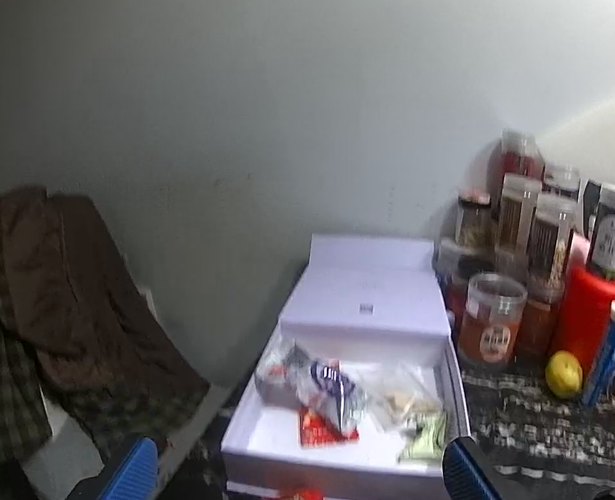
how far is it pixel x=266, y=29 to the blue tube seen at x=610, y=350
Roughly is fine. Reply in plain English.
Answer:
It comes to 74 centimeters.
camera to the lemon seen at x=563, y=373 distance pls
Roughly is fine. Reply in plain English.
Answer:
Roughly 41 centimeters from the viewpoint.
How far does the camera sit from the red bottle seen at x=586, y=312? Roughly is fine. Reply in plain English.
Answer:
The red bottle seen at x=586, y=312 sits about 42 centimeters away.
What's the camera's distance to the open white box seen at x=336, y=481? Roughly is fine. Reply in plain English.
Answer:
Estimated at 29 centimeters.
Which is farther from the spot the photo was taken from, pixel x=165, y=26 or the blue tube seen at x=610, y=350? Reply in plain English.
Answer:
Pixel x=165, y=26 lies farther out.
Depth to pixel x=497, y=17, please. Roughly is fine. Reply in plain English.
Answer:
Estimated at 53 centimeters.
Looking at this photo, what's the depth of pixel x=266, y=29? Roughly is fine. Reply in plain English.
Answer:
Approximately 65 centimeters.
